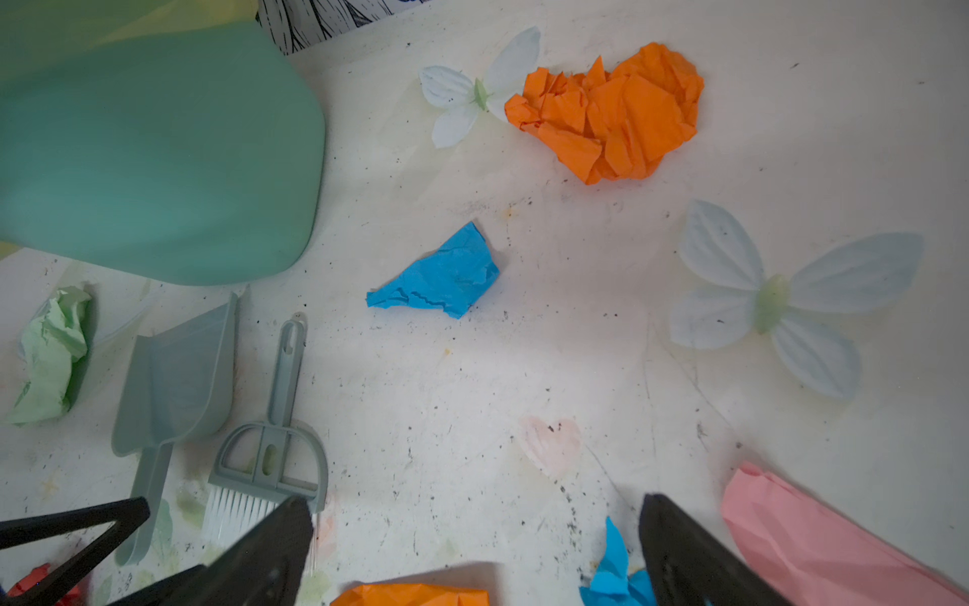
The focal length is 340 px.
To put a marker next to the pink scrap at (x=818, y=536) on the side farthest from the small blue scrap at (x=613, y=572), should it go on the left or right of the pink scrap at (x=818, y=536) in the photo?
Right
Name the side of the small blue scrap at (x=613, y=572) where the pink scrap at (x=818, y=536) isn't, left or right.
Left
